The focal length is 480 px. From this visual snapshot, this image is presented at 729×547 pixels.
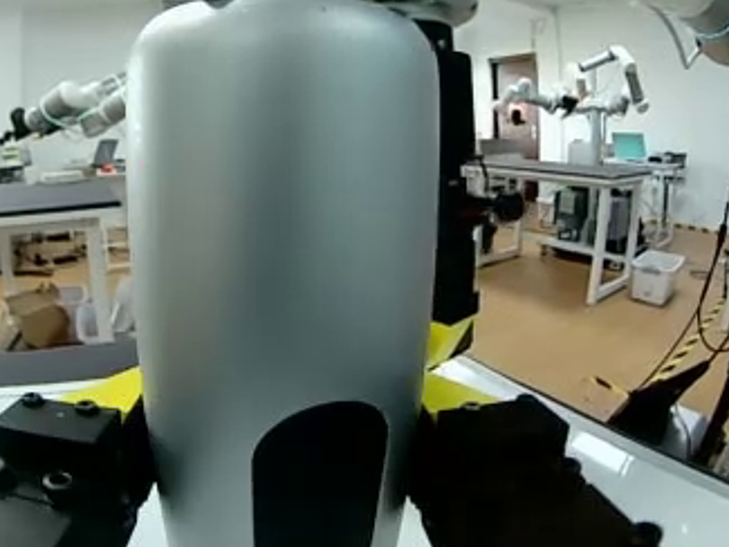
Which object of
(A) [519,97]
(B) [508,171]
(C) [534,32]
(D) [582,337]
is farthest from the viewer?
(C) [534,32]

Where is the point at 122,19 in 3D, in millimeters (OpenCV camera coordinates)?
(-2435, -2579, 3870)

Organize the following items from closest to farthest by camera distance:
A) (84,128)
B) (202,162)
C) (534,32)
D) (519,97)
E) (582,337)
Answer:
(202,162) → (84,128) → (582,337) → (519,97) → (534,32)

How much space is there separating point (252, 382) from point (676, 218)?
5.727m

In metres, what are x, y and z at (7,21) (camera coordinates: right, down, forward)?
(-3.498, -2.431, 3.211)

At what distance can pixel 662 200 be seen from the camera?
4231 mm

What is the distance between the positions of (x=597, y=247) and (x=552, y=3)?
13.426ft

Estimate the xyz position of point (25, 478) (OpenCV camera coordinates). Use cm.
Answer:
(-5.7, 4.0, 6.3)

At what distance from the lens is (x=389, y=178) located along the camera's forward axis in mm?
70

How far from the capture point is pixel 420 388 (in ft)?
0.297

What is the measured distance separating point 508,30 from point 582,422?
637.0cm

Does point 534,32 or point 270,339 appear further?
point 534,32

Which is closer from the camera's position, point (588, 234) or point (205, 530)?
point (205, 530)

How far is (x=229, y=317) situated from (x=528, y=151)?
257.15 inches

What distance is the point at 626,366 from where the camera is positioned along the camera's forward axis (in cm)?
189.2

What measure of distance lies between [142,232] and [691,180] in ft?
18.585

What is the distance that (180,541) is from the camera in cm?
8.5

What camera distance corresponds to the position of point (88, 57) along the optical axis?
3808 mm

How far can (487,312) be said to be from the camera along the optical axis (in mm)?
2608

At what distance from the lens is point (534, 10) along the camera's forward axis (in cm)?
513.7

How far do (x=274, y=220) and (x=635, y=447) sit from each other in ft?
1.207

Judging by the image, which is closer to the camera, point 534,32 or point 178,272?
point 178,272

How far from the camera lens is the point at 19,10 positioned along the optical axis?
10.628 ft
